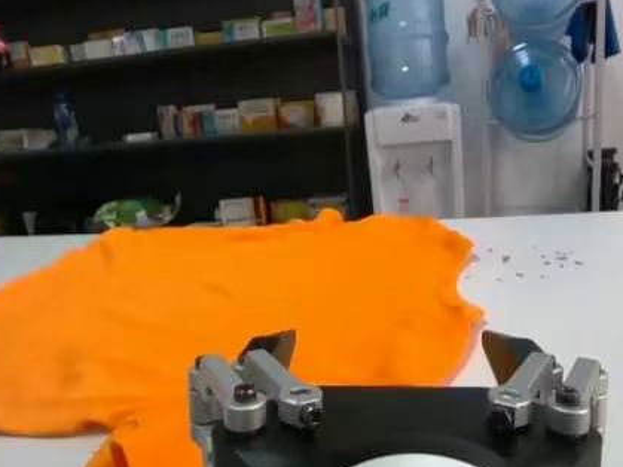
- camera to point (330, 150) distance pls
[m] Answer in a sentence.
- Looking through the camera, point (330, 150) is about 1.927m away.
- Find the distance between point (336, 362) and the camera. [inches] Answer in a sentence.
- In this image, the depth of point (336, 362) is roughly 12.6in.
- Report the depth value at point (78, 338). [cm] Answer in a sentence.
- Seen from the camera, point (78, 338) lies at a depth of 39.4cm.
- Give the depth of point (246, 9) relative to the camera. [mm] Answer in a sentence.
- Point (246, 9) sits 1738mm from the camera.
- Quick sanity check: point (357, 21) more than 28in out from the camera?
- Yes.
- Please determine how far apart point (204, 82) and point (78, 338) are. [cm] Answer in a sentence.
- A string stretched from point (204, 82) to point (78, 338) would measure 167.7cm.
